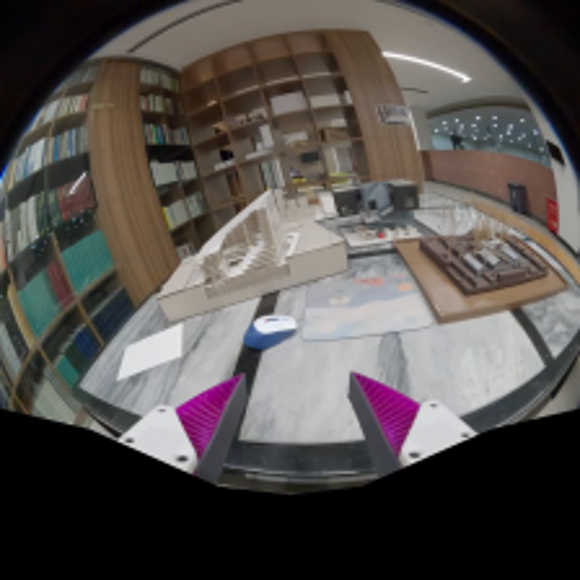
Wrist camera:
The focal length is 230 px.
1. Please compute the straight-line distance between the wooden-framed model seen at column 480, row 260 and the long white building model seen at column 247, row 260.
635 mm
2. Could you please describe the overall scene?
This is a wide, fisheye view of an indoor room with tall wooden shelves, many of them filled with books. A marbled table holds architectural-looking models and a few smaller items, and two gripper fingers with magenta inner faces reach in from the bottom edge.
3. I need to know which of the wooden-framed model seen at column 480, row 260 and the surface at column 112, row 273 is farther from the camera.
The surface at column 112, row 273
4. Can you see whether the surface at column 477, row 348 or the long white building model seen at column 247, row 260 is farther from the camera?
The long white building model seen at column 247, row 260
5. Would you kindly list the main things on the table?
Two models, a mouse, a printed mat and a white sheet.
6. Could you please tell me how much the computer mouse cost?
I'm sorry, but the photo doesn't show what the mouse cost.
